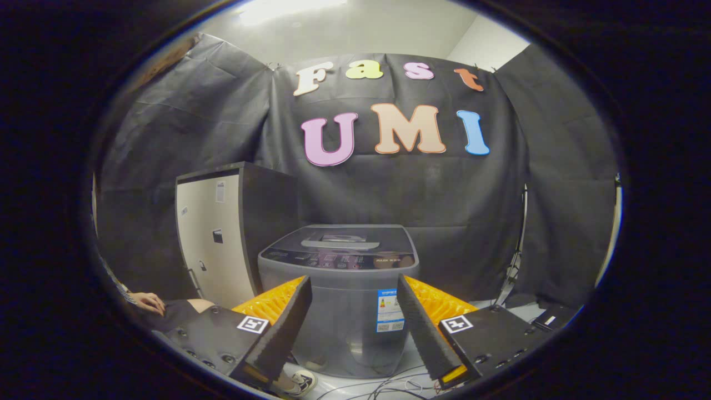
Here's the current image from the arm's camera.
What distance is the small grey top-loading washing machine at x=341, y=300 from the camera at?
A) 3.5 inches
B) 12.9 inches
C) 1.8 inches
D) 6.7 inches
B)

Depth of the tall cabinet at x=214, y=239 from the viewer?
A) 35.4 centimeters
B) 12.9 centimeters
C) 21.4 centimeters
A)

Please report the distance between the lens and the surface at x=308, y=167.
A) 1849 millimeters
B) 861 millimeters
B)

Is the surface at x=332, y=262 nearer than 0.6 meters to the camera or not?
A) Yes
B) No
A)

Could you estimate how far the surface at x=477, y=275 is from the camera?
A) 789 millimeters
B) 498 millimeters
A)

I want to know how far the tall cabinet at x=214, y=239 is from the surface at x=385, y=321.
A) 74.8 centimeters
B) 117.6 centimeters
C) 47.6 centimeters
C)

